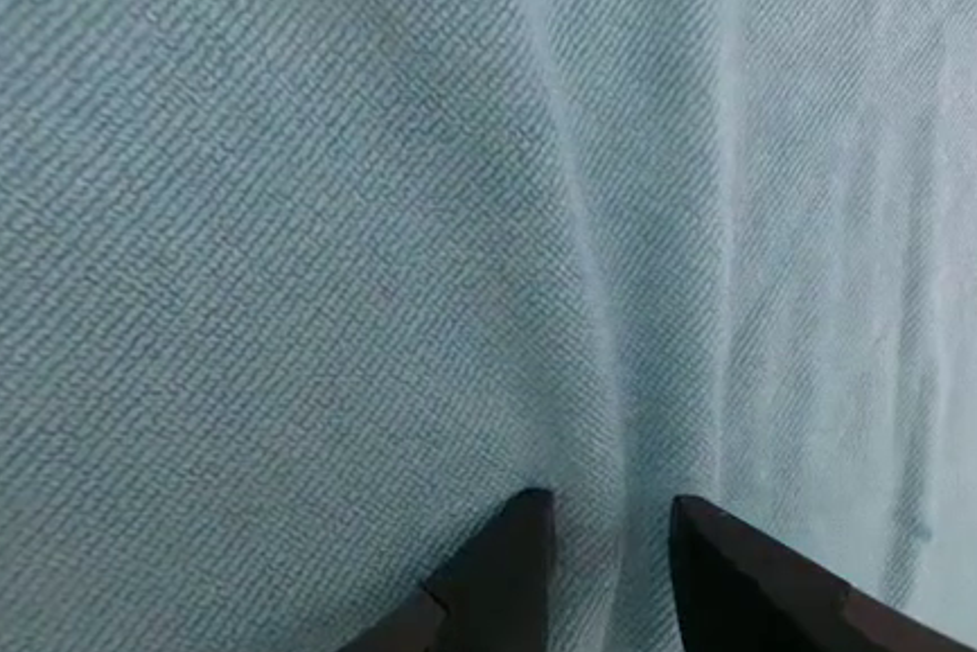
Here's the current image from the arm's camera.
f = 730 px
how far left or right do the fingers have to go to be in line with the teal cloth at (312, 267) To line the gripper up with the teal cloth at (312, 267), it needs to move 0.038 m left.
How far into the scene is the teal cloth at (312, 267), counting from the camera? The distance from the camera to the teal cloth at (312, 267) is 0.087 m.
